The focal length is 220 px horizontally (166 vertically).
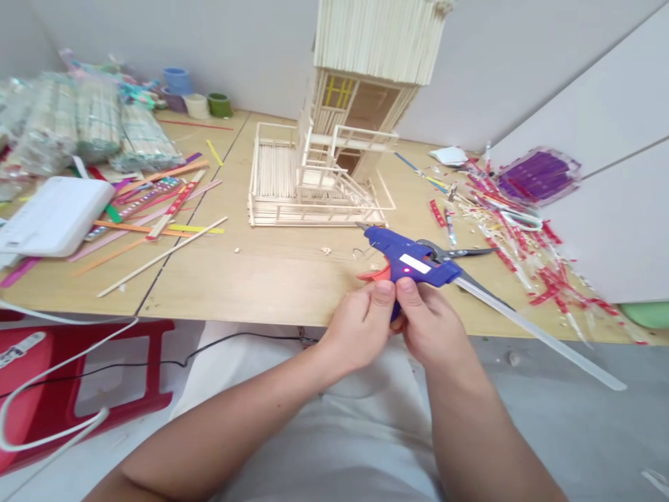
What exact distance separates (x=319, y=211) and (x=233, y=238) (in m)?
0.15

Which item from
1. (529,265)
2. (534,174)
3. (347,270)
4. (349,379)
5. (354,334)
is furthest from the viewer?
(534,174)

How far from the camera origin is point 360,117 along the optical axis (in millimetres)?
406

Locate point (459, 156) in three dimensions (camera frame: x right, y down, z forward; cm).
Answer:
(34.1, -34.7, 63.0)

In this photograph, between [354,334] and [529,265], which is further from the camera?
[529,265]

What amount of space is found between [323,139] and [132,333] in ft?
2.86

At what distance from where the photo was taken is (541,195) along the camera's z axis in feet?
1.70

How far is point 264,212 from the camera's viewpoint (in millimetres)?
347

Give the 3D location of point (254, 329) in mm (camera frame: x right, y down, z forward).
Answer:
(-139, 178, 366)

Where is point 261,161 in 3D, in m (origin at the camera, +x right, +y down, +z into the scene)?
(-0.143, -0.232, 0.413)

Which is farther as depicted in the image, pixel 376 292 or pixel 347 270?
pixel 347 270

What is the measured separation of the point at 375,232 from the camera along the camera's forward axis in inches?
9.30

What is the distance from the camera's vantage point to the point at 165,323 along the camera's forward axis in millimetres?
744

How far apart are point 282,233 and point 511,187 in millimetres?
583

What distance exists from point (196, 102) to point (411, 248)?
1.910ft

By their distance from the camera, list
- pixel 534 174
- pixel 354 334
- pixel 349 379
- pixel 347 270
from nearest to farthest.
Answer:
pixel 354 334
pixel 347 270
pixel 349 379
pixel 534 174

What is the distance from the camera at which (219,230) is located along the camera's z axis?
31.1 centimetres

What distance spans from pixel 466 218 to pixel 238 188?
45.8 cm

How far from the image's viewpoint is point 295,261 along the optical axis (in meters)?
0.32

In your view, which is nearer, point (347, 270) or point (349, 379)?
point (347, 270)

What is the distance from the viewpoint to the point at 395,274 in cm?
21.7

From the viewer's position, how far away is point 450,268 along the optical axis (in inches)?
7.60

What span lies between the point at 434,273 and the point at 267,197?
0.30 meters
